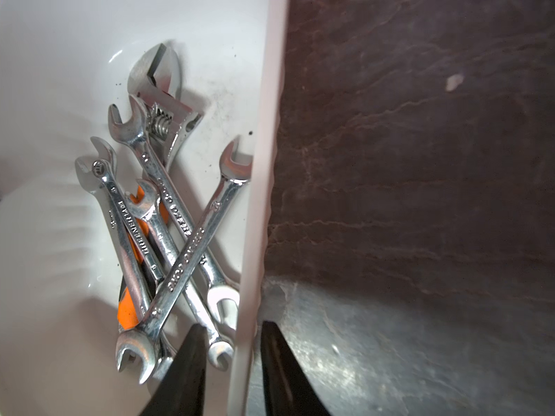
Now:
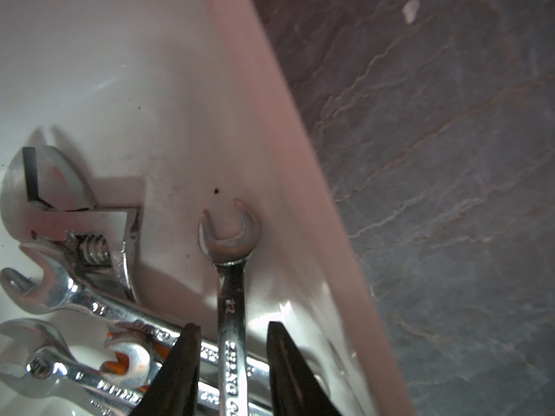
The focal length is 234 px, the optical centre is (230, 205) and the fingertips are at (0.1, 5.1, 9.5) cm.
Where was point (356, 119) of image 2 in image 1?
[370, 139]
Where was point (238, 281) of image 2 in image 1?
[229, 194]
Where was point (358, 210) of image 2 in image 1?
[337, 205]
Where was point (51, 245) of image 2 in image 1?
[143, 106]
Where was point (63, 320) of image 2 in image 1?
[122, 155]
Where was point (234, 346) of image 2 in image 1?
[204, 233]
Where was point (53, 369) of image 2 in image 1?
[103, 175]
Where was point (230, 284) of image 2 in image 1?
[224, 193]
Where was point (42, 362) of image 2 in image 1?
[102, 166]
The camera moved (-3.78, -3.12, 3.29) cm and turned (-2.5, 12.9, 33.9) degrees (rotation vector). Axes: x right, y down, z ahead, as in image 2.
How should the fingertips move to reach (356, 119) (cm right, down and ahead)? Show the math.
Same point in image 1: (370, 139)
Lens distortion: small
With the camera's turn undone = (370, 139) rotated by (2.5, -12.9, -33.9) degrees = (253, 85)
Disparity in x = 253 - 356 = -103 px
Pixels from centre = 253 - 230 = 23 px
Depth = (focal length × move right - pixels from centre × move ahead) / disparity = (234 × (-3.78) - 23 × 3.29) / (-103) = (-884.52 - 75.67) / (-103) = -960.19 / (-103) = 9.3 cm
Right of the camera ≈ 5.0 cm
Down from the camera ≈ -3.2 cm
Offset = (right, down, depth) - fingertips = (5.0, -3.2, 9.3) - (0.1, 5.1, 9.5) = (4.9, -8.3, -0.2) cm
Between the fingers? no
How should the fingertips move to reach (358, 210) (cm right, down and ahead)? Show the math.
Same point in image 1: (337, 205)
Lens distortion: small
With the camera's turn undone = (337, 205) rotated by (2.5, -12.9, -33.9) degrees = (262, 154)
Disparity in x = 262 - 358 = -96 px
Pixels from centre = 262 - 230 = 32 px
Depth = (focal length × move right - pixels from centre × move ahead) / disparity = (234 × (-3.78) - 32 × 3.29) / (-96) = (-884.52 - 105.28) / (-96) = -989.8 / (-96) = 10.3 cm
Right of the camera = (x - centre x) × depth / focal length = (358 - 230) × 10.3 / 234 = 5.6 cm
Down from the camera = (y - centre y) × depth / focal length = (210 - 205) × 10.3 / 234 = 0.2 cm
Offset = (right, down, depth) - fingertips = (5.6, 0.2, 10.3) - (0.1, 5.1, 9.5) = (5.5, -4.9, 0.8) cm
Between the fingers? no
